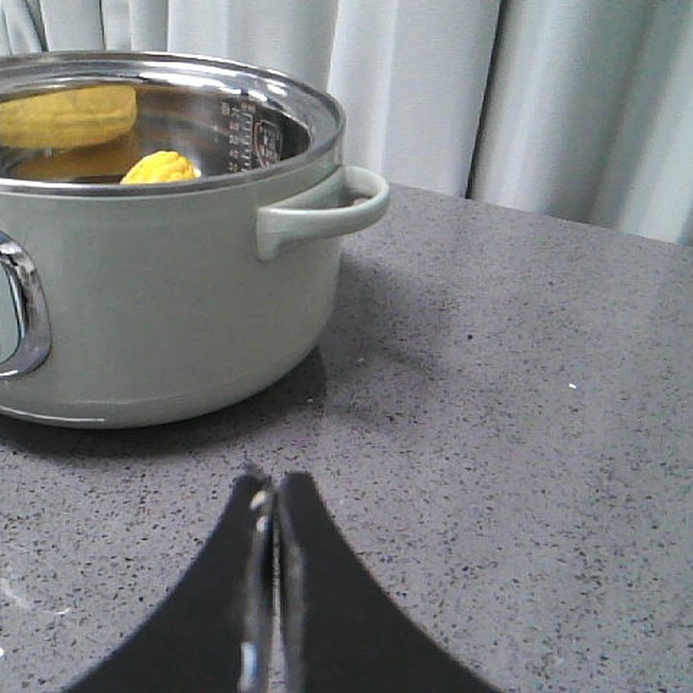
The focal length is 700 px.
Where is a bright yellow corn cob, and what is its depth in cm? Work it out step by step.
Position in the image: (159, 169)
Opposite edges: (131, 169), (194, 164)
Size in pixels = √((194 - 131)² + (169 - 164)²) = 63 px
True size ≈ 3.9 cm
Distance = focal length · true size / size in pixels = 700 · 3.9 / 63 = 43.3 cm
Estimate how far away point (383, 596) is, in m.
0.079
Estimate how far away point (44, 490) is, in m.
0.322
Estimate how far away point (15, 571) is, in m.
0.286
